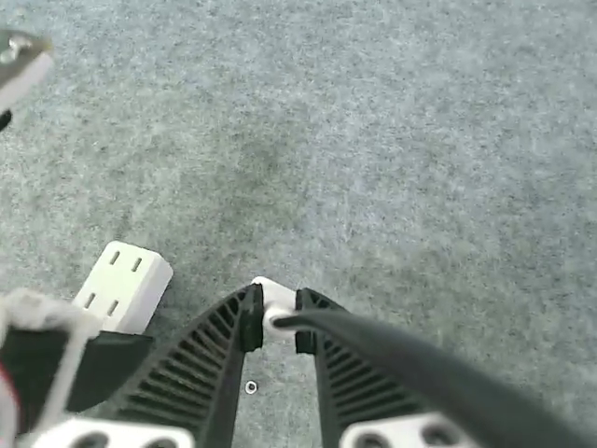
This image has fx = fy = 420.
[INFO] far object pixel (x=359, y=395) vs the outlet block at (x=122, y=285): the outlet block at (x=122, y=285)
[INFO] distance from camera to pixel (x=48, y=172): 25.3 cm
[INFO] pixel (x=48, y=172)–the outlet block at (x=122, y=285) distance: 10.1 cm
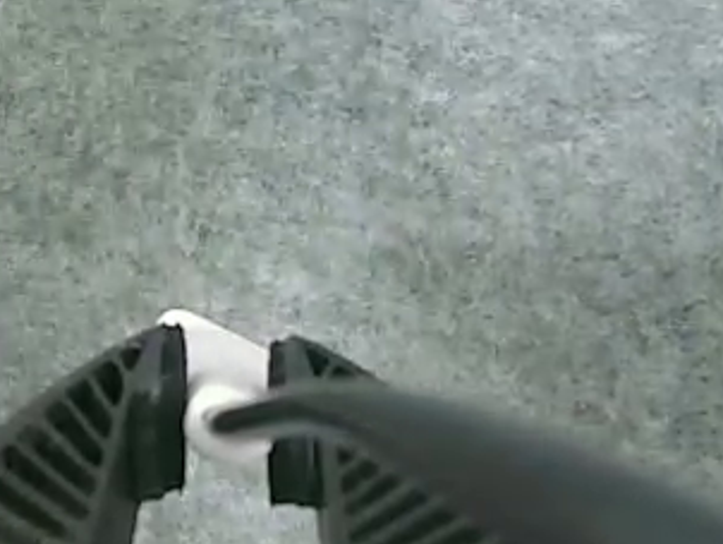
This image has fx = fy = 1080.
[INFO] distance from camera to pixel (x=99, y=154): 25.0 cm
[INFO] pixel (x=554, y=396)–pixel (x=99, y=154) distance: 11.5 cm
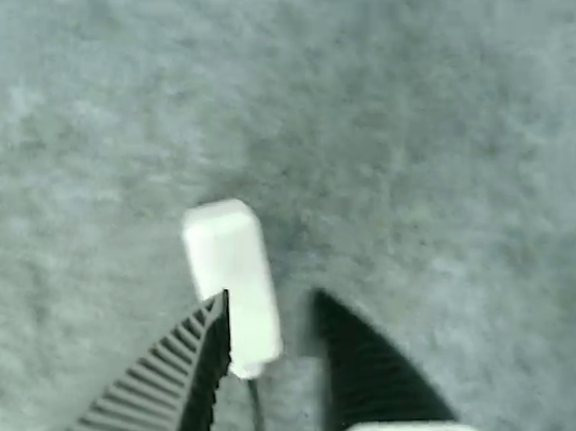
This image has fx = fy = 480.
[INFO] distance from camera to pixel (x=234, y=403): 18.0 cm
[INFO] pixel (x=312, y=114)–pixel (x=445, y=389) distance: 12.6 cm
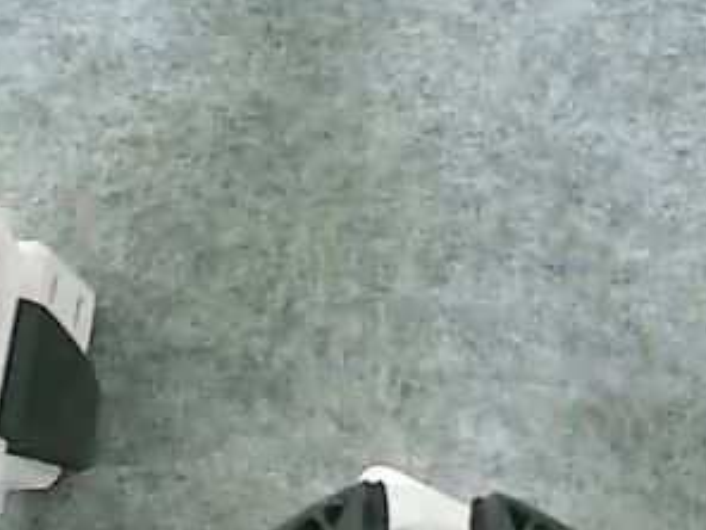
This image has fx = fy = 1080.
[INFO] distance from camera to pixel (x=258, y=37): 29.3 cm
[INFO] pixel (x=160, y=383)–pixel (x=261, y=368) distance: 2.3 cm
